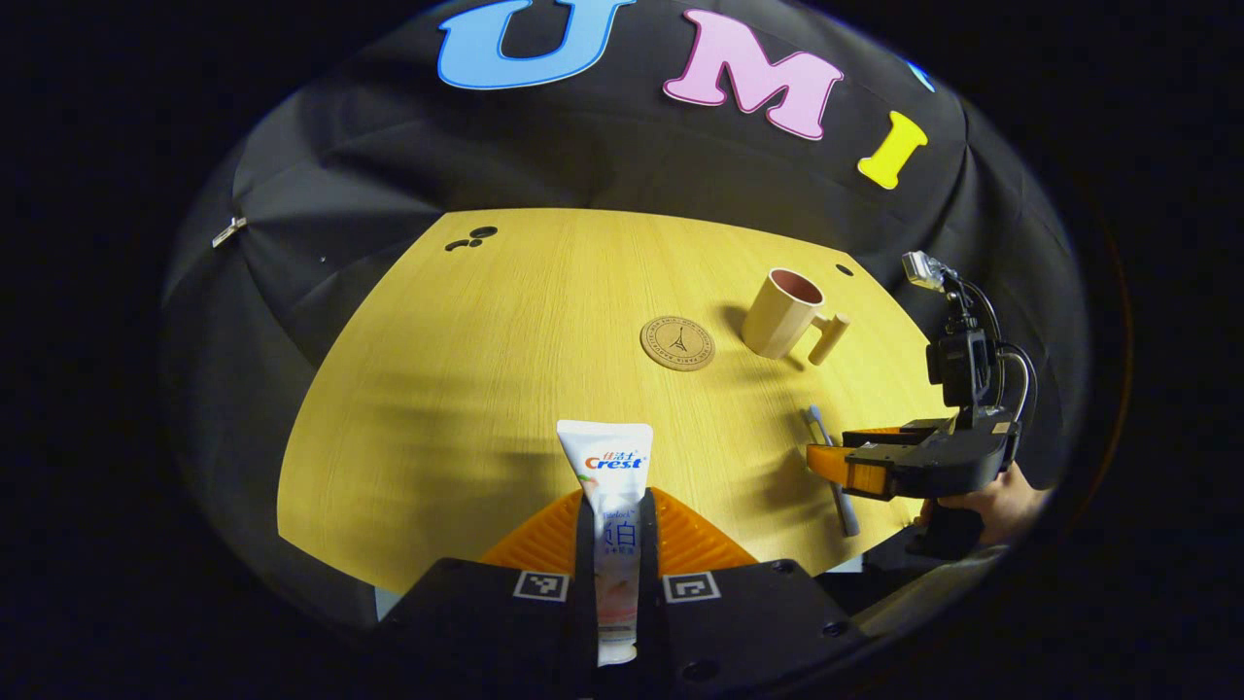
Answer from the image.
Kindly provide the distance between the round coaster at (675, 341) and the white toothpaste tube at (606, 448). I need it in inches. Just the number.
10.7
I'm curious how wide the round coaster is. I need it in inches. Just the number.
3.7
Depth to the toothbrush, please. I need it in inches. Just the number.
12.2
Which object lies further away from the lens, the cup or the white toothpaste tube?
cup
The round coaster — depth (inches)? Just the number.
14.7
